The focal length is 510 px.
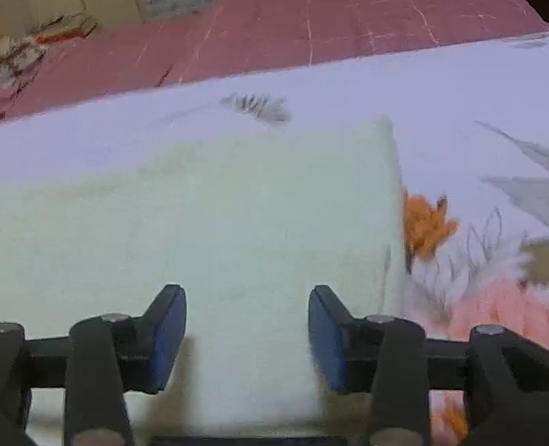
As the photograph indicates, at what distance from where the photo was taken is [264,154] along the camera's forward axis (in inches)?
10.60

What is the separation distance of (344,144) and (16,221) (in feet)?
0.648

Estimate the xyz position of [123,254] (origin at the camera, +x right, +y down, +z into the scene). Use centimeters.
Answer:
(-7.3, 1.6, 23.6)

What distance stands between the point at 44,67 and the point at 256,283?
185.2cm

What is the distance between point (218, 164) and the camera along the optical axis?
0.907 feet

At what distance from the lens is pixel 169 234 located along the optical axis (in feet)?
0.790

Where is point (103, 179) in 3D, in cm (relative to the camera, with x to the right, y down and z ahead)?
(-10.3, -2.5, 29.2)

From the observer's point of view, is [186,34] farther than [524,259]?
Yes

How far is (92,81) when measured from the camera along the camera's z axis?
144.8cm

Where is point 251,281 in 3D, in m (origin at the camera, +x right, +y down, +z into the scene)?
(-0.009, 0.024, 0.205)

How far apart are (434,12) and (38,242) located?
4.063 ft

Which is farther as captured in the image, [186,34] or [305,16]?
[186,34]

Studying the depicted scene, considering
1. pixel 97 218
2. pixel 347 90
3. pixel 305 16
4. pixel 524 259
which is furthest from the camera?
pixel 305 16

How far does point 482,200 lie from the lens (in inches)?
8.80

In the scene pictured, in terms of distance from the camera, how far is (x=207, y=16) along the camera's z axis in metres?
1.576

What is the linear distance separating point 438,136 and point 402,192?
0.175 ft

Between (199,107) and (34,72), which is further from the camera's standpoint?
(34,72)

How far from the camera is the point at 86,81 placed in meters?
1.461

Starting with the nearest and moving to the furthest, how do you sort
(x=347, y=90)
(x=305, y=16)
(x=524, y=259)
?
(x=524, y=259), (x=347, y=90), (x=305, y=16)

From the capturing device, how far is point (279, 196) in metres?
0.241

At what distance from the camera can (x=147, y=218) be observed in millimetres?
256

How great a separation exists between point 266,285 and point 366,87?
0.183 meters

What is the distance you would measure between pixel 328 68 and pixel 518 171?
0.177m
